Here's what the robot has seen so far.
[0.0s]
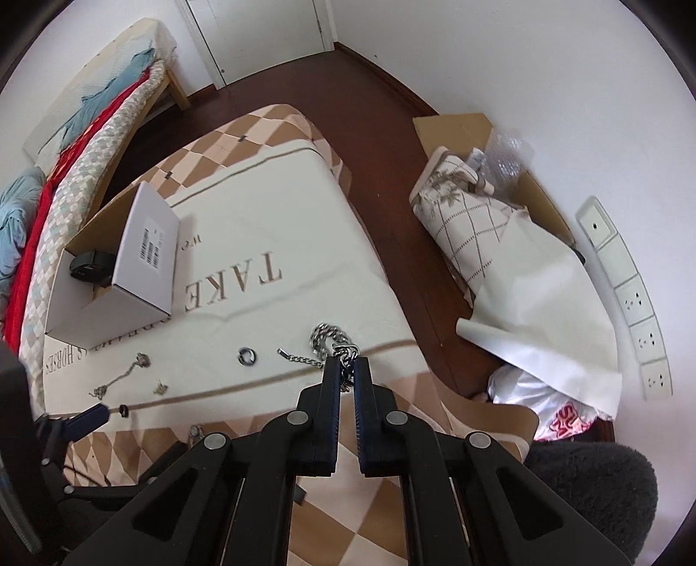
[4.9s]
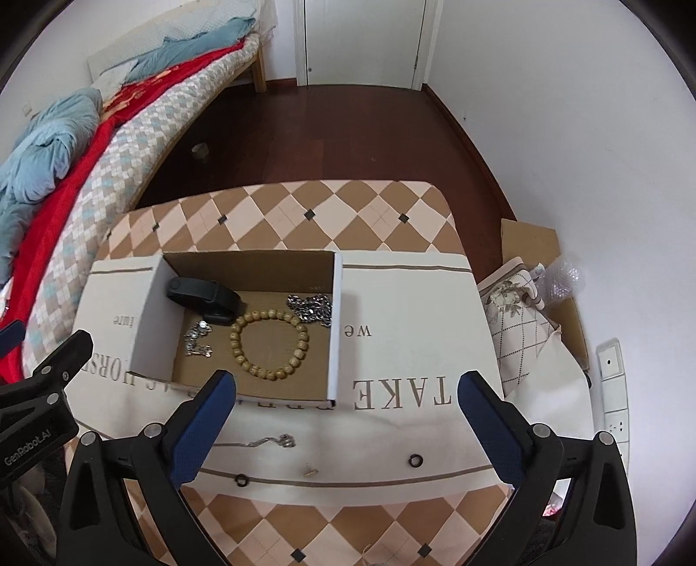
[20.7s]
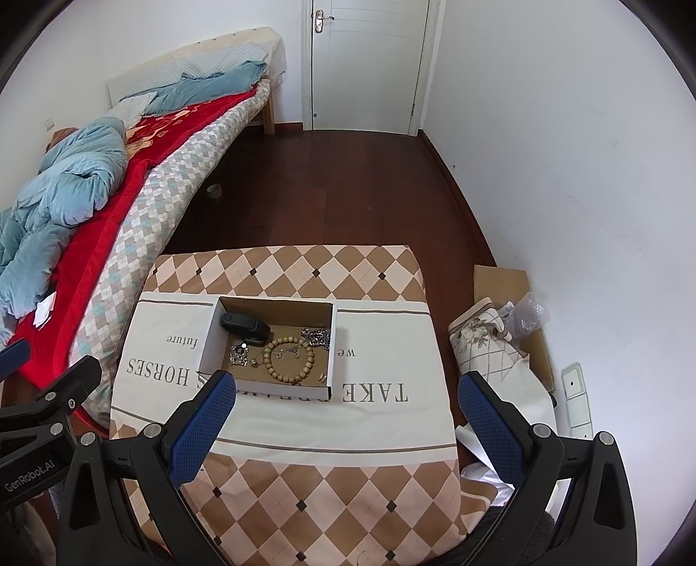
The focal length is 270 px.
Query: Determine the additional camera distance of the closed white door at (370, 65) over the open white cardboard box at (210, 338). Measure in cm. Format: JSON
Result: {"result_cm": 106.4}
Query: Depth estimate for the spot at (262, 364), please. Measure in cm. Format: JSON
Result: {"result_cm": 38.5}
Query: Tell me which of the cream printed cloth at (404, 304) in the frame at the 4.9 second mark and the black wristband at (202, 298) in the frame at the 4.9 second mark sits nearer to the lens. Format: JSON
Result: {"result": "black wristband"}
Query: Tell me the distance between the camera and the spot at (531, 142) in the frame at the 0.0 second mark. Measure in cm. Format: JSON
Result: {"result_cm": 44.8}
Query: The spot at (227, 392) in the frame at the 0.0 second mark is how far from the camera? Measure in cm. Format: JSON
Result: {"result_cm": 17.6}
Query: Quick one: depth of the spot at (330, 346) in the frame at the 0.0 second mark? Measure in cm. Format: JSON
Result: {"result_cm": 17.8}
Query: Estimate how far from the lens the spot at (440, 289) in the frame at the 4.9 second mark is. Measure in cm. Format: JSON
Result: {"result_cm": 28.7}
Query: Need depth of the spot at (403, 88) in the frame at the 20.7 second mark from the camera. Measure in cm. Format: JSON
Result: {"result_cm": 154.4}
